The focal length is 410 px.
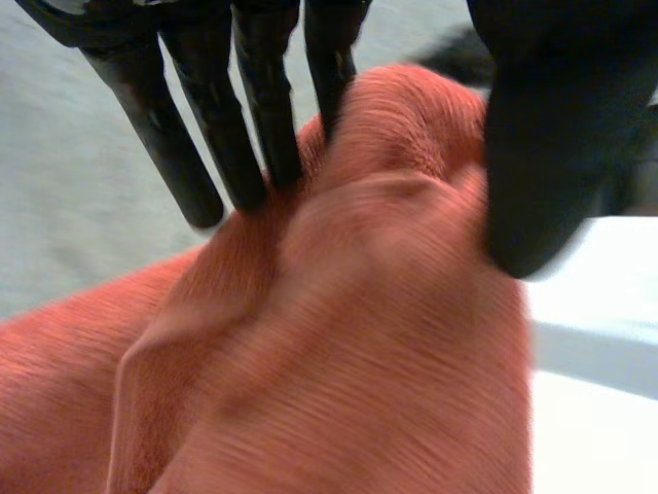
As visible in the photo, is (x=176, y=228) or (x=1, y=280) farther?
(x=176, y=228)

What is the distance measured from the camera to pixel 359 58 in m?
1.04

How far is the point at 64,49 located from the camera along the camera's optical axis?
1.919 ft

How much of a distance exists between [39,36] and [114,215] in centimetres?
26.6

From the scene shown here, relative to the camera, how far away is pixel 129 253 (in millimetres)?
672

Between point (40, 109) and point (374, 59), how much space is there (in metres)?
0.80

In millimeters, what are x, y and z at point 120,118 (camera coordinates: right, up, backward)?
(-337, 212, -645)

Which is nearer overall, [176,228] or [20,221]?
[20,221]

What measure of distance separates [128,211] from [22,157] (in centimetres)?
15.8

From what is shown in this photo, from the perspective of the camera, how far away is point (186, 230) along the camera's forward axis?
2.439 ft

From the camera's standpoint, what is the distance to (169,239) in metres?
0.72

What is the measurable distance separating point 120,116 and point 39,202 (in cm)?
18.0

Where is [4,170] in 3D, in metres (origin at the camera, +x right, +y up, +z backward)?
(-0.445, 0.109, -0.547)

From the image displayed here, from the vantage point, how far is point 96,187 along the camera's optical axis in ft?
2.06

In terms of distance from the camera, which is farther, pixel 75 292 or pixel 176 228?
pixel 176 228

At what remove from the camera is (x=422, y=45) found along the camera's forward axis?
1.23 metres

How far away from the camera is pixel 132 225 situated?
26.47 inches

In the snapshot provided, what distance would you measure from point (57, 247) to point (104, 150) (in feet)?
0.54

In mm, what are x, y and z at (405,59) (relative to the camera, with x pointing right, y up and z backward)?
(221, 561, -1177)

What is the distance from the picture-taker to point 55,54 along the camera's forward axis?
1.894ft

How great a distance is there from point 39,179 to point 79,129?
0.10 metres
